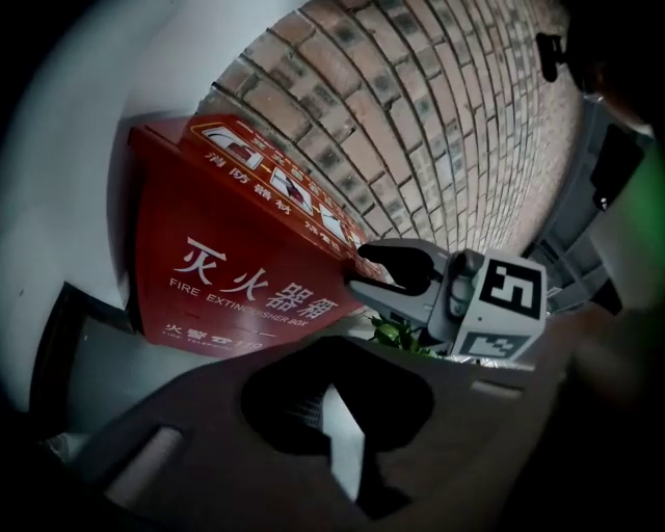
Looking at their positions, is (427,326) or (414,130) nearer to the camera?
(427,326)

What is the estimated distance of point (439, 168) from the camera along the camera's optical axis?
13.50 inches

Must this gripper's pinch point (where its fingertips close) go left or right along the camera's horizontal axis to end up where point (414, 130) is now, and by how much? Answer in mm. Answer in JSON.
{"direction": "right", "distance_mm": 166}

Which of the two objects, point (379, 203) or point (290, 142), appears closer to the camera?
point (290, 142)

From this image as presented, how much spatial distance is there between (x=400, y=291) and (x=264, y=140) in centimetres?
27.3

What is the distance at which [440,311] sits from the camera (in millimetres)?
134

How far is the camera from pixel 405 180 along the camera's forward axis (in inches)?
13.97

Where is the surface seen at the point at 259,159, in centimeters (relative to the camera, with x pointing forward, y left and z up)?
(13.9, 7.9, 11.3)

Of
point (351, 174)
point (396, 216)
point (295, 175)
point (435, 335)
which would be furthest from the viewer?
point (396, 216)

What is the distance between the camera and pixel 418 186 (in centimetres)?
37.8

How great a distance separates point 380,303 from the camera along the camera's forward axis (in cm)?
15.2

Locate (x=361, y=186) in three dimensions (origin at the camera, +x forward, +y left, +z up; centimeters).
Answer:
(34.2, -6.5, 18.6)

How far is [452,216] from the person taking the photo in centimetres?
51.9

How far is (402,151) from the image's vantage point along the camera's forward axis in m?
0.291

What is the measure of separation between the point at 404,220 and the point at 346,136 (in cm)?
31.9

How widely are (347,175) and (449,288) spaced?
0.295m

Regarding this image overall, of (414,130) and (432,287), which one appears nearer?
(432,287)

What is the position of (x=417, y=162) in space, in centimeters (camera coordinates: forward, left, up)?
(31.9, -20.6, 25.4)

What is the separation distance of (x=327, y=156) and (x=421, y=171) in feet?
0.830

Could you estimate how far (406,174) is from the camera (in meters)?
0.340

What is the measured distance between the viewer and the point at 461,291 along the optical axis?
5.02 inches

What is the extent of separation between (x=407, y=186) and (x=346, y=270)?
0.346 m

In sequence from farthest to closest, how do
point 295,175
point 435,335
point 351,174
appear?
point 351,174, point 295,175, point 435,335

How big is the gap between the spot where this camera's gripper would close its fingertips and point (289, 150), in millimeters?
310

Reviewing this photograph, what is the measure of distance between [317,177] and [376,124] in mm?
160

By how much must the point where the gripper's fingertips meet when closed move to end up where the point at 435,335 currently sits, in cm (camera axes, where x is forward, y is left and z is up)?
(2.1, -9.3, -1.6)
